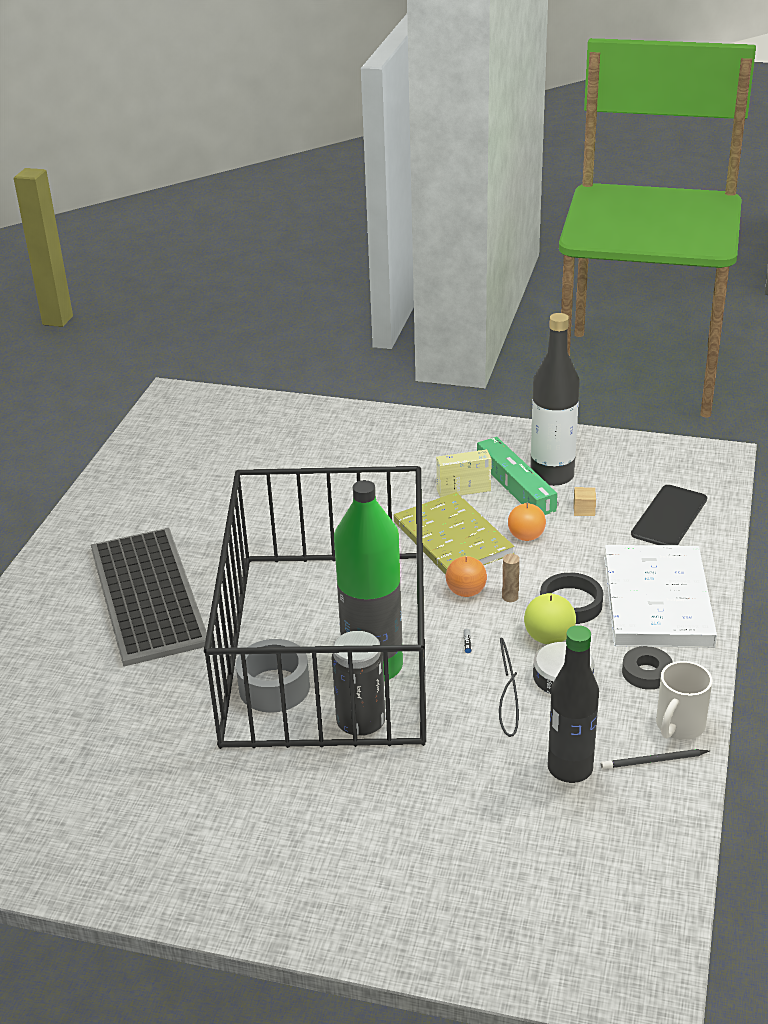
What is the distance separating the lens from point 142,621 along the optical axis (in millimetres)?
2080

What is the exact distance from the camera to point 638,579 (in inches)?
83.07

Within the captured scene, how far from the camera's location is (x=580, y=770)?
1.799 metres

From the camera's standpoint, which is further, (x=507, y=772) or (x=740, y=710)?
(x=740, y=710)

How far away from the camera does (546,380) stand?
2257 mm

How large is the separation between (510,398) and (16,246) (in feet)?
6.279

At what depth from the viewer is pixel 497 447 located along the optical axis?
2395mm

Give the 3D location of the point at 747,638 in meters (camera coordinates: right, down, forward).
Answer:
(0.771, 0.268, 2.942)

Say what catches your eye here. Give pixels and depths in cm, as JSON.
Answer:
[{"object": "phone", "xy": [669, 516], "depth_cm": 226.6}, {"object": "book", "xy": [454, 532], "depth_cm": 223.8}]

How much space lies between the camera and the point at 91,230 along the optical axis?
476.0 centimetres

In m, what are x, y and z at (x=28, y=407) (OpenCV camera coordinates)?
(-0.977, -0.287, 3.814)

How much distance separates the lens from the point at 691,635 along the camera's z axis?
6.584 feet

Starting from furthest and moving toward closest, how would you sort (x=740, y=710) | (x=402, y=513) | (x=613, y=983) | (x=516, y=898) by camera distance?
1. (x=740, y=710)
2. (x=402, y=513)
3. (x=516, y=898)
4. (x=613, y=983)

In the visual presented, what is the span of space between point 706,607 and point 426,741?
0.486 meters

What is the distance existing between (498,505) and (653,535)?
263mm

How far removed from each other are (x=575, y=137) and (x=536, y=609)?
370.4 centimetres

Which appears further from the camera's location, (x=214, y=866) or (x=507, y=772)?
(x=507, y=772)

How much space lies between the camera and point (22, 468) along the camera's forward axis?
140.44 inches
